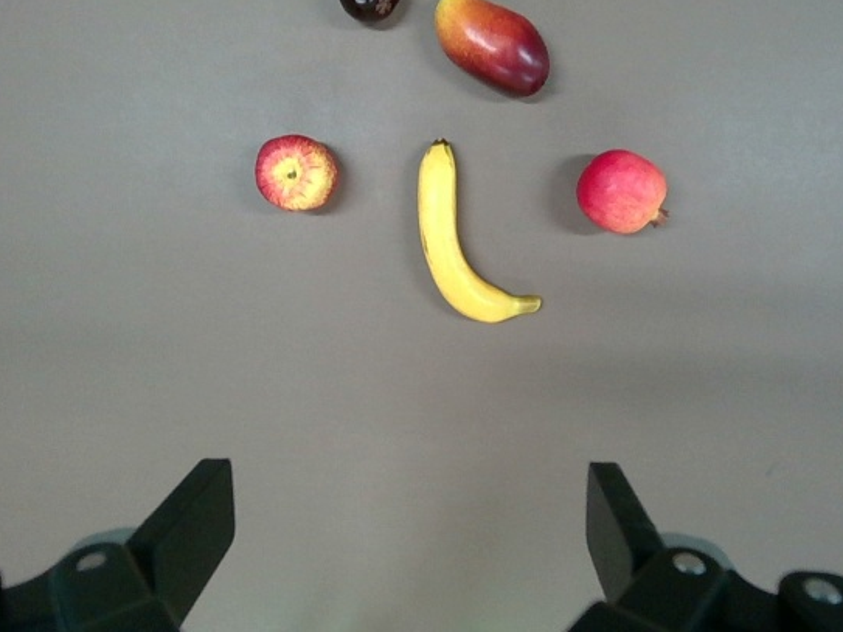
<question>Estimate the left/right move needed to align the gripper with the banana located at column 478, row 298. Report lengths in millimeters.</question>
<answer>Right: 40 millimeters</answer>
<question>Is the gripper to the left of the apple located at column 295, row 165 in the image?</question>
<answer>No</answer>
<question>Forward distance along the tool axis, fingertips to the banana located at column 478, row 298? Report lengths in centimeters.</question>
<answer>41.9 centimeters</answer>
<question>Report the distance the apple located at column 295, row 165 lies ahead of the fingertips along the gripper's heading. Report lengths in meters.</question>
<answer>0.388 meters</answer>
